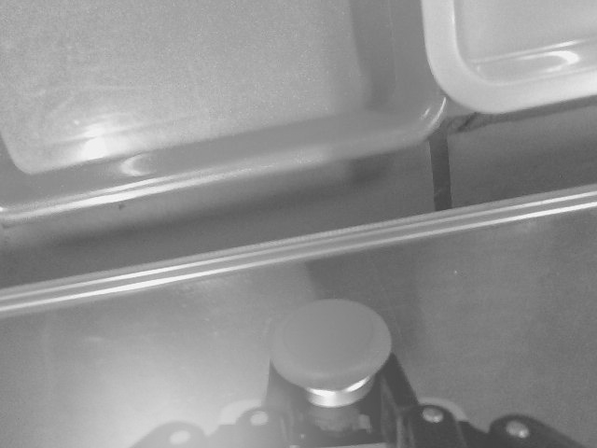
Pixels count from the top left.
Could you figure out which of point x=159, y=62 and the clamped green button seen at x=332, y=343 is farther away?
point x=159, y=62
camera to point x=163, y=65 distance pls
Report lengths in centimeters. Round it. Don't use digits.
twenty-two centimetres
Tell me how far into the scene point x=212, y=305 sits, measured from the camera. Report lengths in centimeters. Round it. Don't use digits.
nineteen centimetres
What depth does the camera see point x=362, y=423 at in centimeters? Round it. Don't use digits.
thirteen centimetres
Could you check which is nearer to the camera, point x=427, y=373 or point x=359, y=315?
point x=359, y=315
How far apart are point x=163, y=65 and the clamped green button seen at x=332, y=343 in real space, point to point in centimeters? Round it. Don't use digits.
sixteen centimetres
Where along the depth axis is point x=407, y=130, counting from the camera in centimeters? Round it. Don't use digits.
twenty-one centimetres
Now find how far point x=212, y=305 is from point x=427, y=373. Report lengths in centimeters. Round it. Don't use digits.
eleven centimetres
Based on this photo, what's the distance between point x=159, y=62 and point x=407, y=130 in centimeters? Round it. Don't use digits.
thirteen centimetres
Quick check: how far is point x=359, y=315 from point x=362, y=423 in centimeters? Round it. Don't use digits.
three centimetres
